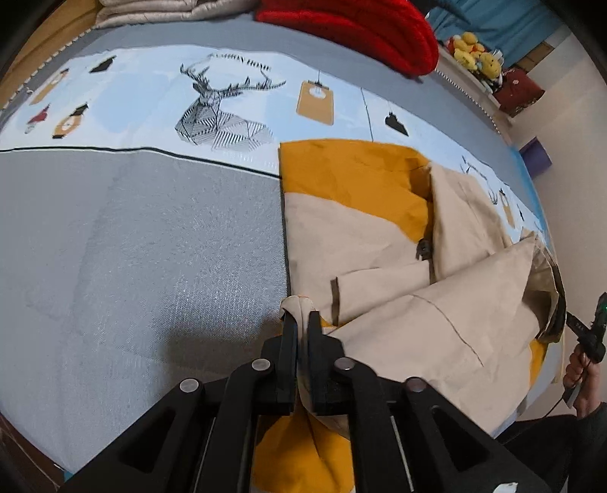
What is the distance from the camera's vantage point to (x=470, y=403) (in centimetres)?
16.2

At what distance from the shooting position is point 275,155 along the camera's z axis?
0.248 metres

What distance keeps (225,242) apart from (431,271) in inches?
8.11

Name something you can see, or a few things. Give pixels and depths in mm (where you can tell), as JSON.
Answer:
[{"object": "grey bed", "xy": [152, 247], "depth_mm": 176}, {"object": "printed pale-blue band", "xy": [213, 102]}]

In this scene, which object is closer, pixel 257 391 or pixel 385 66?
pixel 257 391

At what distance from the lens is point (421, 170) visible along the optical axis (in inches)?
10.79

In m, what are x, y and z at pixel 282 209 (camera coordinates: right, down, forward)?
(-0.020, -0.048, 0.228)

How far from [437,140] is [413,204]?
1.070ft

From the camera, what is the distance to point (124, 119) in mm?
197

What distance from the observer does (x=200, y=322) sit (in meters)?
0.172

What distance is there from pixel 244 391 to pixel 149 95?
14.73 inches

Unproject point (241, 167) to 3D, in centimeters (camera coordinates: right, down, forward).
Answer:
(-6.5, -9.5, 22.9)

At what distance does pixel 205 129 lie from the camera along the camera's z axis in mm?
230

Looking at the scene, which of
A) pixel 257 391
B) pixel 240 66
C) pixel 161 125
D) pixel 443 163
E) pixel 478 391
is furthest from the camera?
pixel 443 163

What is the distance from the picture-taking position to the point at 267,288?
199 mm

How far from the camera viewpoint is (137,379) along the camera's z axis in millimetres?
137

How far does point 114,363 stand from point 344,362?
19.1cm

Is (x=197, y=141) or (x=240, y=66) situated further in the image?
(x=240, y=66)
